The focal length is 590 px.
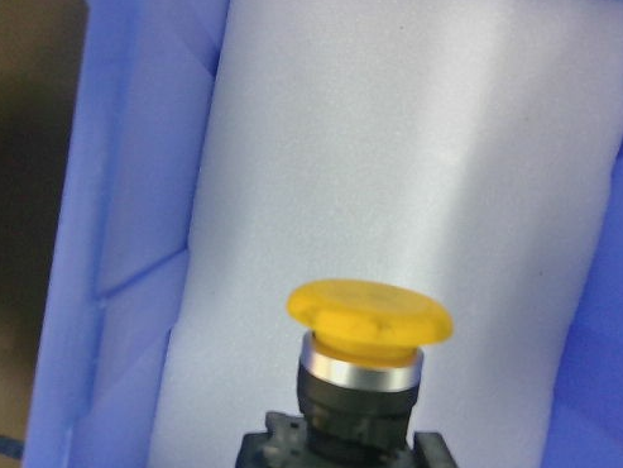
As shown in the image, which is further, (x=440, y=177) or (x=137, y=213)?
(x=440, y=177)

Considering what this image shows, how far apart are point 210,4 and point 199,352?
147mm

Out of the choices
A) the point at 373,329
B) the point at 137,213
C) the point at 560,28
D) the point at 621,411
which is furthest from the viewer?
the point at 560,28

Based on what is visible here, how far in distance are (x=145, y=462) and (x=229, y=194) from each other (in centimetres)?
12.9

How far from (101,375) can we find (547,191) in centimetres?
20.4

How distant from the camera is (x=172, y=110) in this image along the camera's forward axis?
0.190 meters

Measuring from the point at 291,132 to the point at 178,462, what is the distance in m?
0.159

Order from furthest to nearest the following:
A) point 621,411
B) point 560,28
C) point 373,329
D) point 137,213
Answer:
point 560,28 → point 621,411 → point 137,213 → point 373,329

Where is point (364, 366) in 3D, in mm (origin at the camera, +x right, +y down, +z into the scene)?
(12, 31, 136)

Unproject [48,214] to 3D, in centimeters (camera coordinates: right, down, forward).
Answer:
(-12.5, -0.9, 27.7)

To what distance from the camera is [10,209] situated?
0.908 ft

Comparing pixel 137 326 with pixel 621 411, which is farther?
pixel 621 411

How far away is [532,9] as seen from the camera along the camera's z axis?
0.259 m

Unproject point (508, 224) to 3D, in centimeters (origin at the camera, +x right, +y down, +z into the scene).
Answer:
(8.9, -0.4, 26.7)

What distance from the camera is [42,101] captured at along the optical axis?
0.896 feet

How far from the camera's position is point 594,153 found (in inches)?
10.46

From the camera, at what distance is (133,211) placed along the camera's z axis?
16.5 centimetres

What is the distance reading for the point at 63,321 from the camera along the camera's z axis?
145 mm

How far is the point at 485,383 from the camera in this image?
0.272 meters

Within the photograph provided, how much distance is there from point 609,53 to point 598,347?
0.418 ft

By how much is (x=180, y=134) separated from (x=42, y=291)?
0.420 ft

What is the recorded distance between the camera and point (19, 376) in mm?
283
